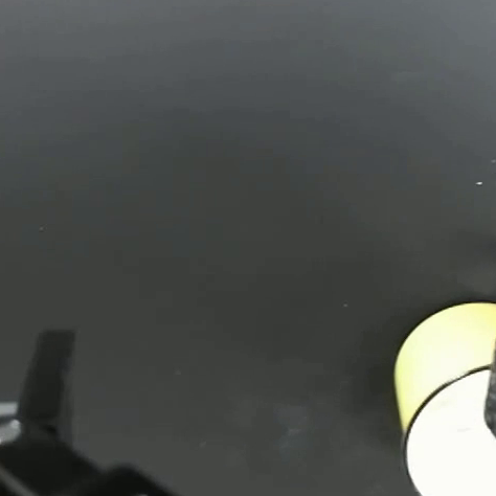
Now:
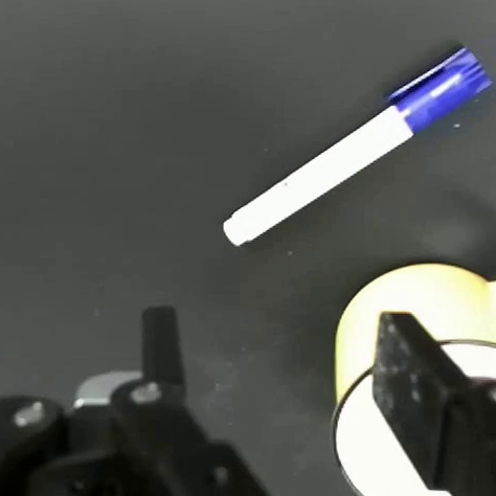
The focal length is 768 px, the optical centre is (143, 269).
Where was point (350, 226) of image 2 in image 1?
[396, 276]
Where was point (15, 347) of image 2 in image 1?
[105, 408]
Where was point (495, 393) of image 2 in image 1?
on the gripper
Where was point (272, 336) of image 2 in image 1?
[336, 379]
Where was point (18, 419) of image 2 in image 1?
on the gripper
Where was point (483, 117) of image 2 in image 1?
out of view
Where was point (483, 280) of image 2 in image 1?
out of view
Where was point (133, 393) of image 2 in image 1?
on the gripper
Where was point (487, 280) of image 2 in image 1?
out of view
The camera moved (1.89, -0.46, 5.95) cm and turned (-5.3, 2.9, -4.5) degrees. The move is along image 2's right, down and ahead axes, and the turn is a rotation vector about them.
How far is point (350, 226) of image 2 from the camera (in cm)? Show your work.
In image 1: (396, 276)
Lens distortion: small
Corrected for the turn = (396, 276) rotated by (5.3, -2.9, 4.5) degrees = (356, 223)
Disparity in x = 356 - 350 = 6 px, too small to triangulate
Estimated depth ~ 37.7 cm
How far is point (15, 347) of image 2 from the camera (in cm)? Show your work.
In image 1: (105, 408)
Lens distortion: small
Corrected for the turn = (105, 408) rotated by (5.3, -2.9, 4.5) degrees = (59, 331)
Disparity in x = 59 - 15 = 44 px
Pixels from centre = 59 - 143 = -84 px
Depth = (focal length * move right - pixels from centre * move ahead) / disparity = (768 * 1.89 - (-84) * 5.95) / 44 = (1451.52 - (-499.8)) / 44 = 1951.32 / 44 = 44.3 cm
